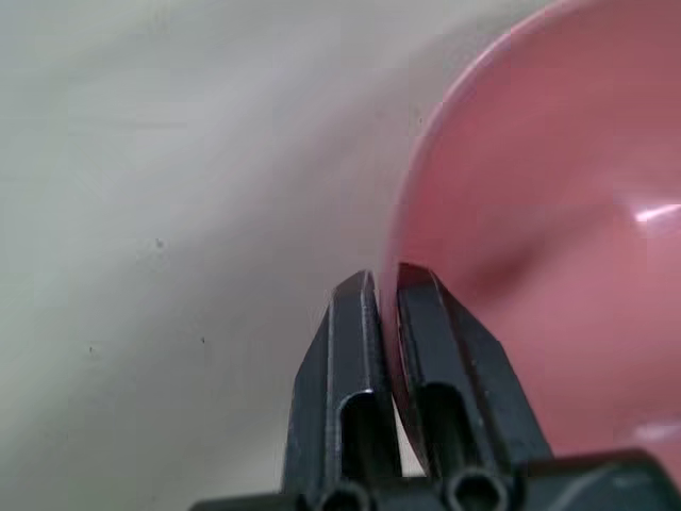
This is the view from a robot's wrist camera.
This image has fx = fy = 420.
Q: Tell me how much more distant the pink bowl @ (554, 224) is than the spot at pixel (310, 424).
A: 58 mm
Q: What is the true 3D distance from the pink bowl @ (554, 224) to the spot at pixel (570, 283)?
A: 18 mm
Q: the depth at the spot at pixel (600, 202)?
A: 121 mm
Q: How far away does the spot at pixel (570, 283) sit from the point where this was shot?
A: 121 mm
